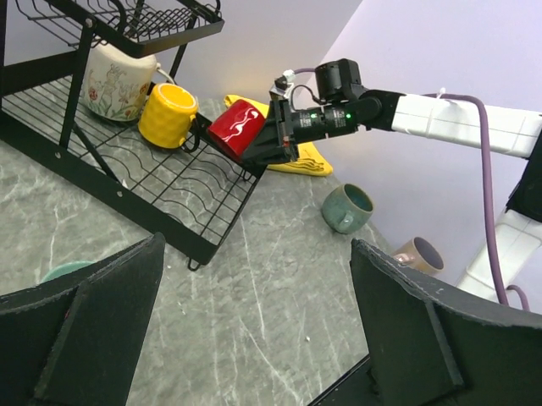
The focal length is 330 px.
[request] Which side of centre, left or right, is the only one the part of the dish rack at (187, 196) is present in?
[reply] left
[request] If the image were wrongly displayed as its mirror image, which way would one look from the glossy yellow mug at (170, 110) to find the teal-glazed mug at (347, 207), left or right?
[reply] left
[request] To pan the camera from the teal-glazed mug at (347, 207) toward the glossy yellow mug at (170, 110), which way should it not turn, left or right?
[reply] right
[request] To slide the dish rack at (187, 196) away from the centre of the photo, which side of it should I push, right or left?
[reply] right
